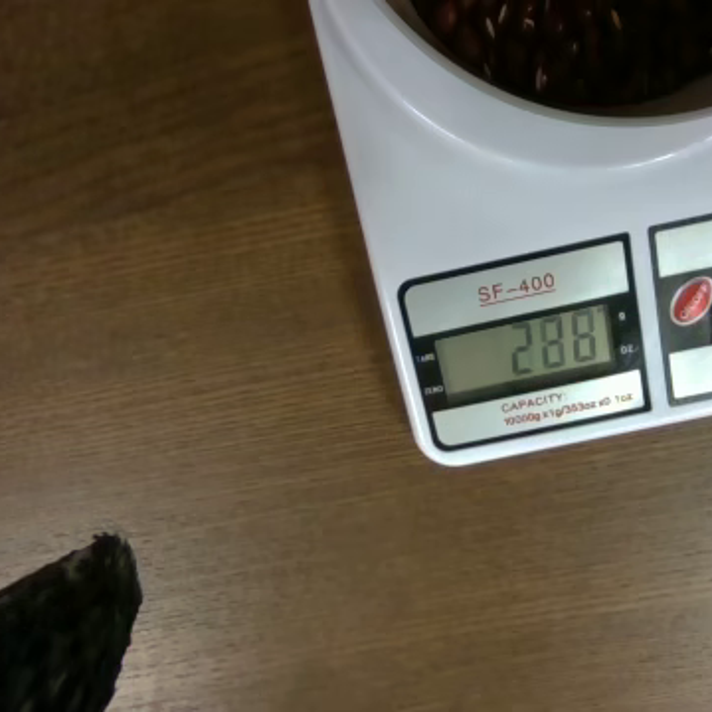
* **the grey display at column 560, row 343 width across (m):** 0.017
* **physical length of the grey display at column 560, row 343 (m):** 0.052
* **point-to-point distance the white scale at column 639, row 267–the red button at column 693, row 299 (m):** 0.019
